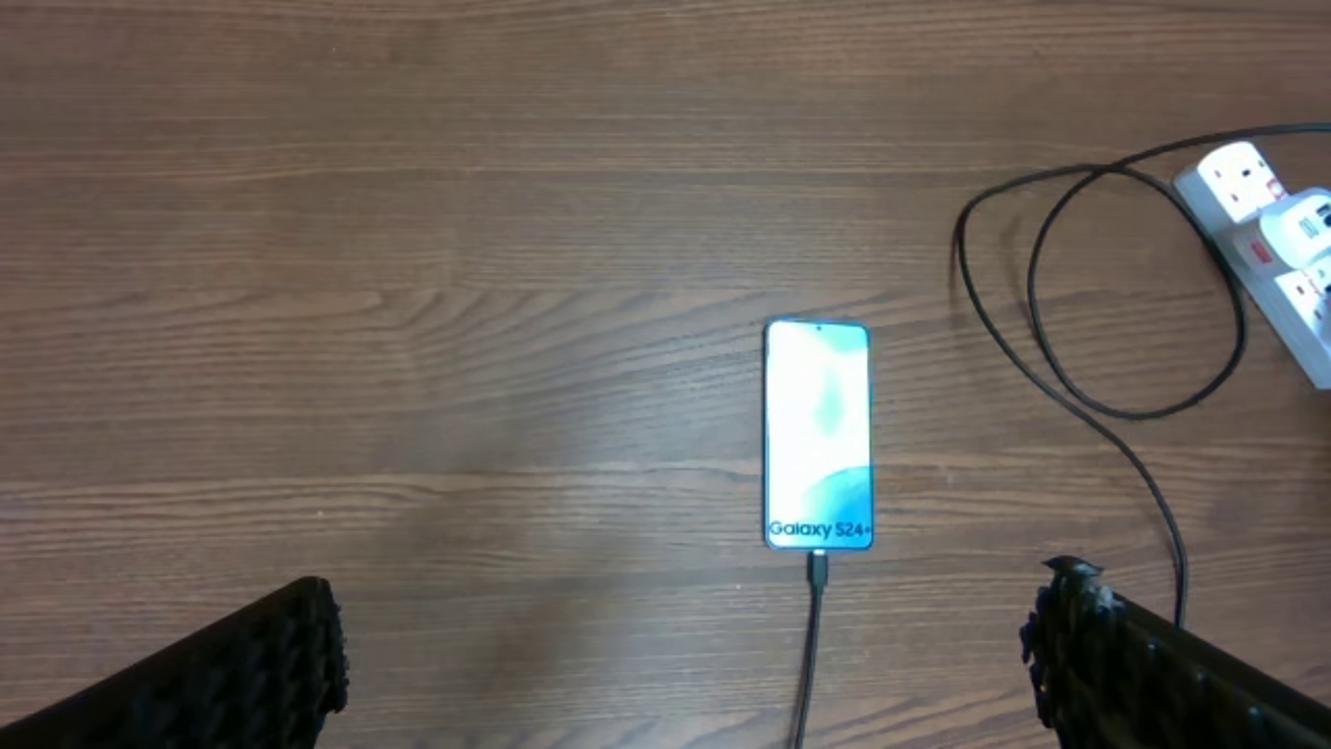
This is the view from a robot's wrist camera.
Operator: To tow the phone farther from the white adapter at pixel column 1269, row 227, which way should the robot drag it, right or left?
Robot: Left.
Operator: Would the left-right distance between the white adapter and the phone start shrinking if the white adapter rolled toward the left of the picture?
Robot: Yes.
